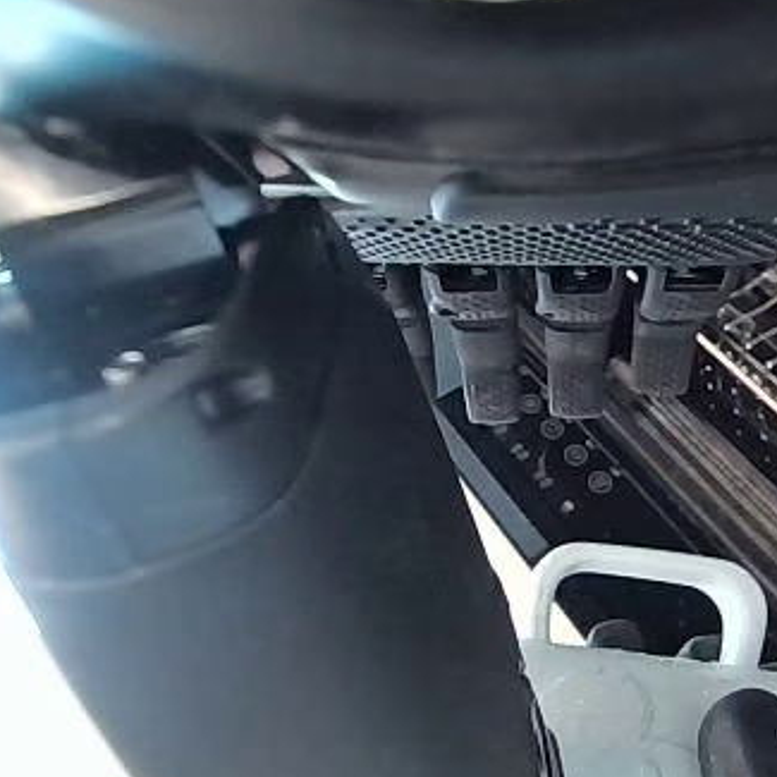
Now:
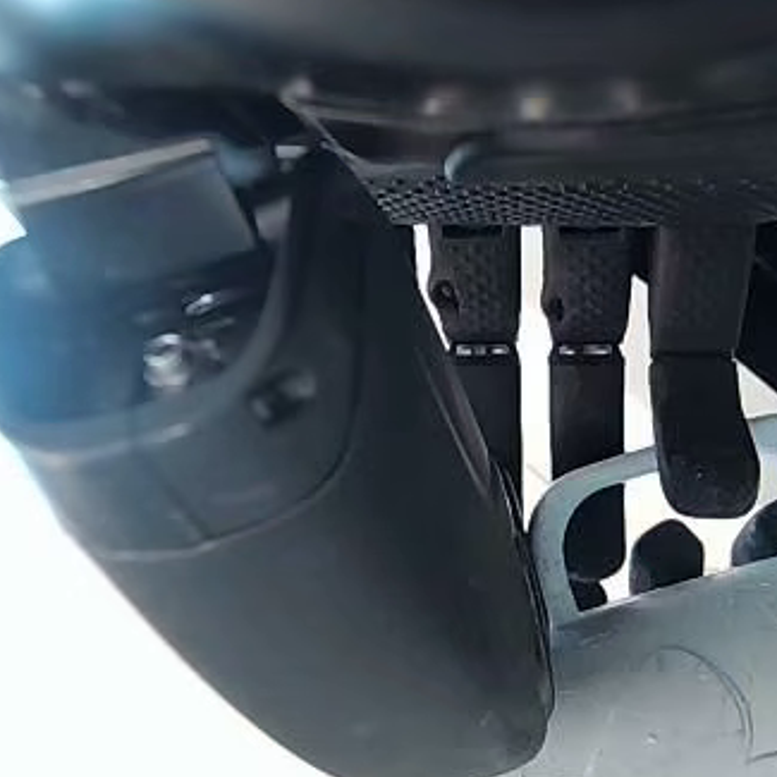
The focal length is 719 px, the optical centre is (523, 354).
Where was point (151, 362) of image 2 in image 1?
moved
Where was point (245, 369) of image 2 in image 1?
moved
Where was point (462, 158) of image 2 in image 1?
on the gripper
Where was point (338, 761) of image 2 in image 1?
out of view
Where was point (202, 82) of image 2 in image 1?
on the gripper
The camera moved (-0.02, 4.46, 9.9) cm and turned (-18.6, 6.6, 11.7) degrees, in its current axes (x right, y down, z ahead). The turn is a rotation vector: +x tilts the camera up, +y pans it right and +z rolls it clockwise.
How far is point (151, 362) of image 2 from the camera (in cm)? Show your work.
Same point in image 1: it moved, so can't triangulate
Estimated depth ≈ 5.4 cm
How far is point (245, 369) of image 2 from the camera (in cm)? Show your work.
Same point in image 1: it moved, so can't triangulate
Estimated depth ≈ 5.3 cm
